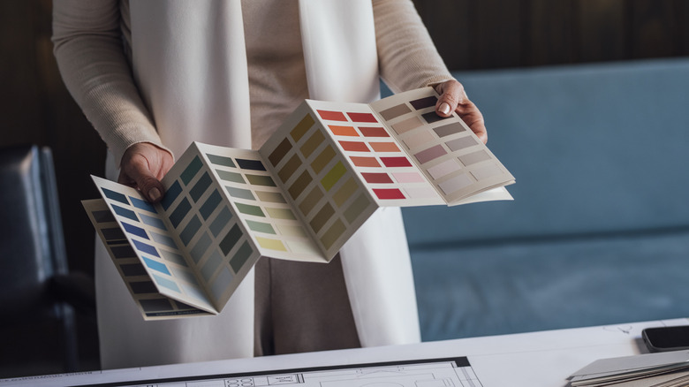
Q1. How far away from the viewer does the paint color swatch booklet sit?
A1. 4.8 ft

